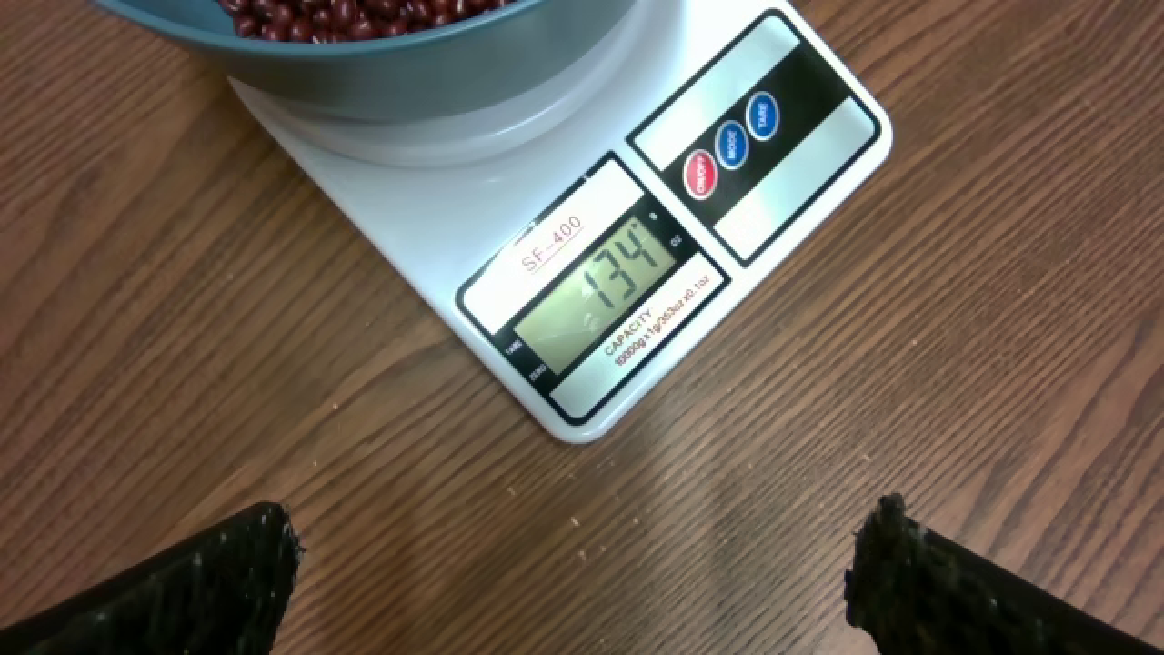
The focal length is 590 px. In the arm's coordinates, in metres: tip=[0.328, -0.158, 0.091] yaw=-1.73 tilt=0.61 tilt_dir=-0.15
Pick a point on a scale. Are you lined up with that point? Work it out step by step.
Scale: pixel (584, 211)
Where the gripper would land if lowered vertically: (583, 479)
Error right in the picture: about 0.000 m
Error up in the picture: about 0.082 m
Picture right, in the arm's axes = (cos(yaw), sin(yaw)) = (cos(-1.73), sin(-1.73)) = (-0.159, -0.987)
Picture up, in the arm's axes = (-sin(yaw), cos(yaw)) = (0.987, -0.159)
Move = error right * picture right + error up * picture up = 0.000 * (-0.159, -0.987) + 0.082 * (0.987, -0.159) = (0.081, -0.013) m
Target = tip + move = (0.328, -0.158) + (0.081, -0.013) = (0.409, -0.171) m
Distance to move = sqrt(0.081^2 + (-0.013)^2) = 0.082 m
Lined up (within 0.02 m)? 0.082 >= 0.02, so no
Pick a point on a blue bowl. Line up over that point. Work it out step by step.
Blue bowl: pixel (446, 71)
Where the gripper would land if lowered vertically: (583, 479)
Error right in the picture: about -0.028 m
Error up in the picture: about 0.090 m
Picture right, in the arm's axes = (cos(yaw), sin(yaw)) = (cos(-1.73), sin(-1.73)) = (-0.159, -0.987)
Picture up, in the arm's axes = (-sin(yaw), cos(yaw)) = (0.987, -0.159)
Move = error right * picture right + error up * picture up = -0.028 * (-0.159, -0.987) + 0.090 * (0.987, -0.159) = (0.093, 0.013) m
Target = tip + move = (0.328, -0.158) + (0.093, 0.013) = (0.421, -0.145) m
Distance to move = sqrt(0.093^2 + 0.013^2) = 0.094 m
Lined up before moving (within 0.02 m)? 0.094 >= 0.02, so no
